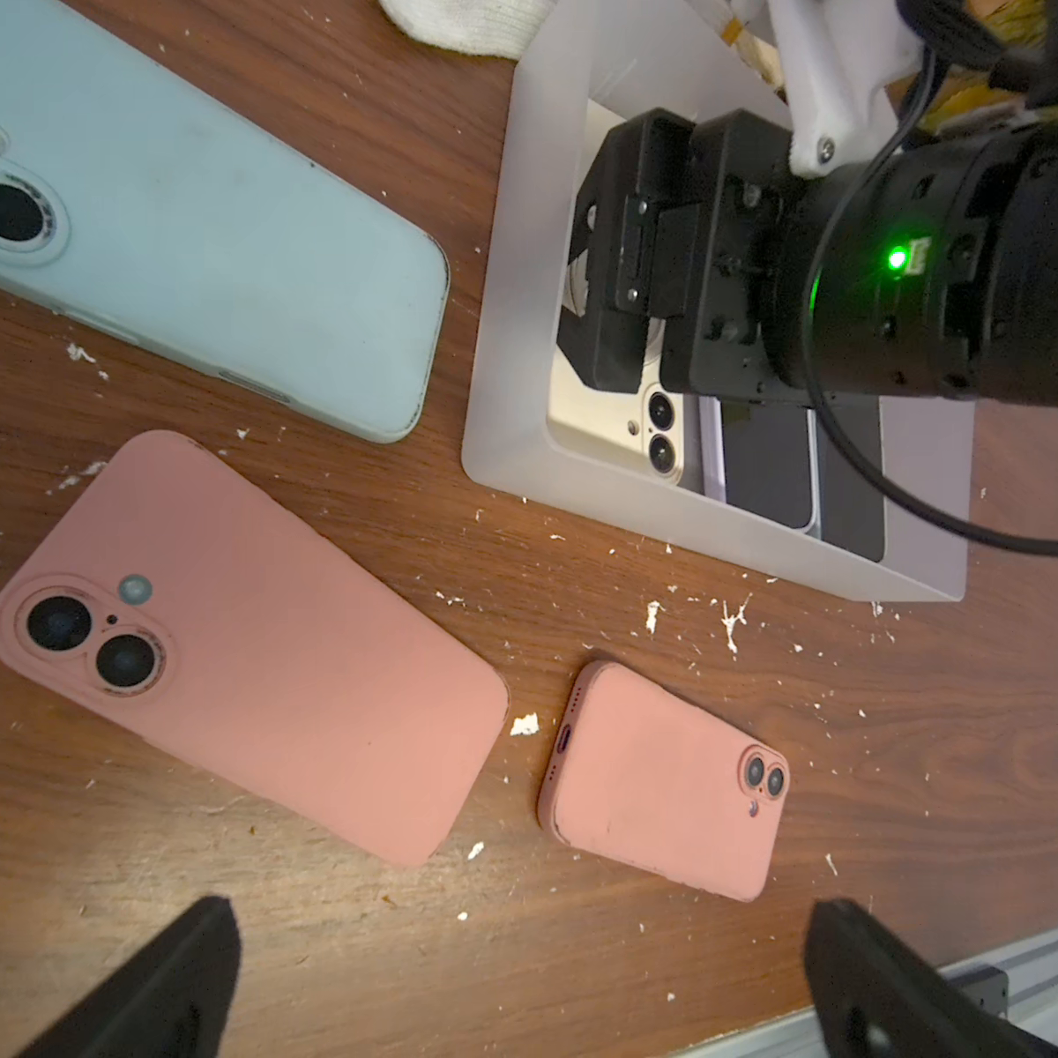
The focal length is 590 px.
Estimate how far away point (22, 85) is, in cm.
16.0
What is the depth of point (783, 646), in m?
0.339
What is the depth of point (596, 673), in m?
0.257
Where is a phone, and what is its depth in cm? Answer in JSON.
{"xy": [29, 156], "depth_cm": 16.0}
